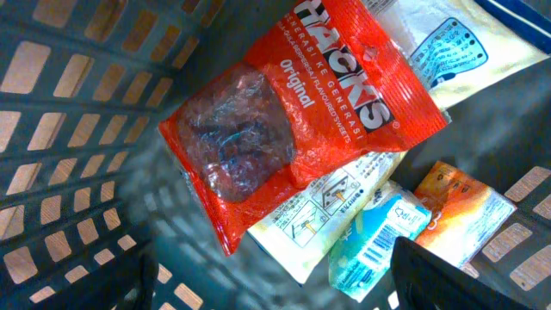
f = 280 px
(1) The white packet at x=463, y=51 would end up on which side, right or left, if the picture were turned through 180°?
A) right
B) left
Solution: B
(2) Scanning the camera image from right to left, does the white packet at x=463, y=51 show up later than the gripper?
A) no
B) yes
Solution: A
